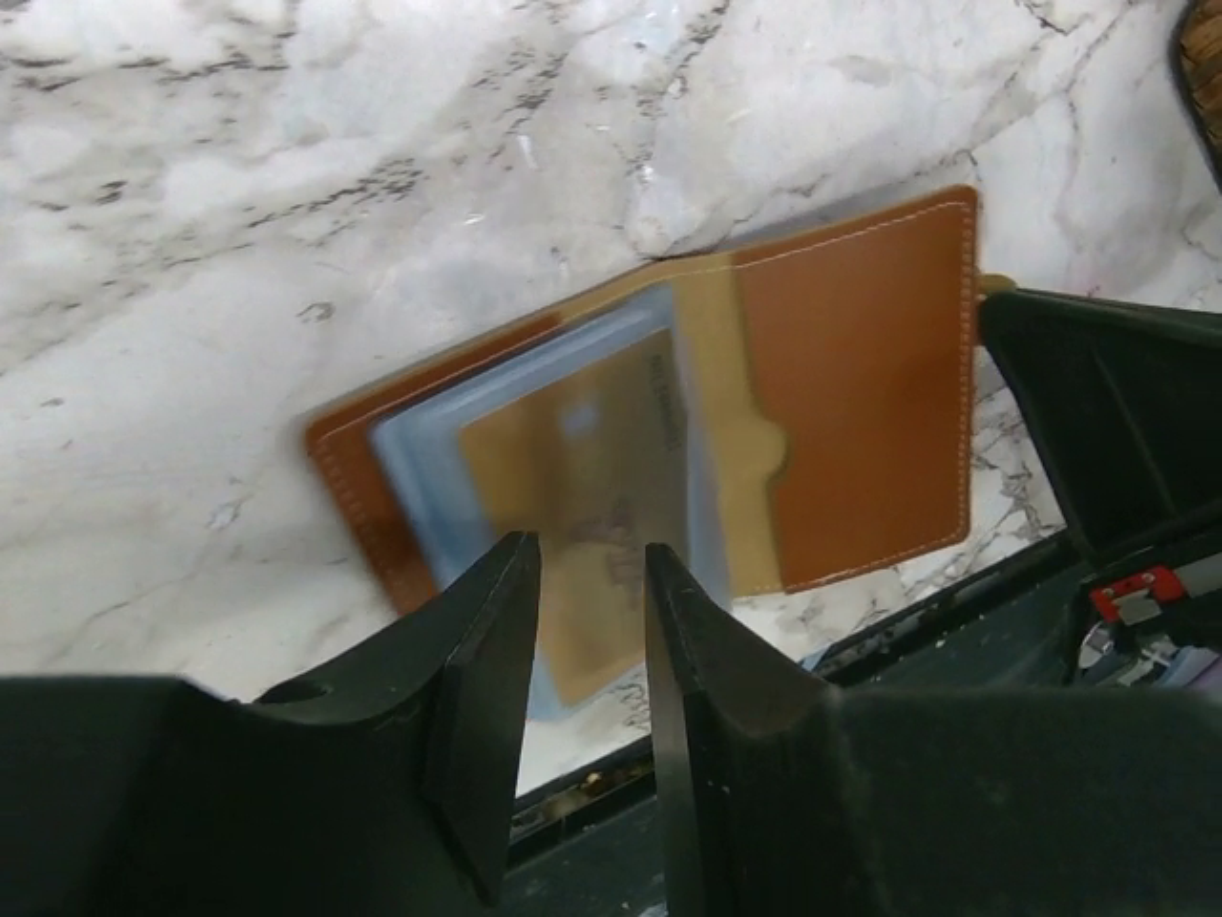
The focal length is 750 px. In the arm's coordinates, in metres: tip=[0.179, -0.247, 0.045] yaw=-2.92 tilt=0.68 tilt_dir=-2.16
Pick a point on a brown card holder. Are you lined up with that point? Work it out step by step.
Brown card holder: pixel (829, 335)
Spot straight below the gripper: (538, 517)
Offset right in the picture: about 0.070 m
Offset up in the picture: about 0.034 m
Picture right, in the arm's axes = (cos(yaw), sin(yaw)) = (cos(-2.92), sin(-2.92)) = (-0.976, -0.220)
Picture up, in the arm's axes = (-sin(yaw), cos(yaw)) = (0.220, -0.976)
Move = offset right * picture right + offset up * picture up = 0.070 * (-0.976, -0.220) + 0.034 * (0.220, -0.976) = (-0.061, -0.049) m
Target = tip + move = (0.179, -0.247) + (-0.061, -0.049) = (0.118, -0.296) m
Length of the move = sqrt((-0.061)^2 + (-0.049)^2) = 0.078 m
Lined up (within 0.02 m)? 0.078 >= 0.02, so no
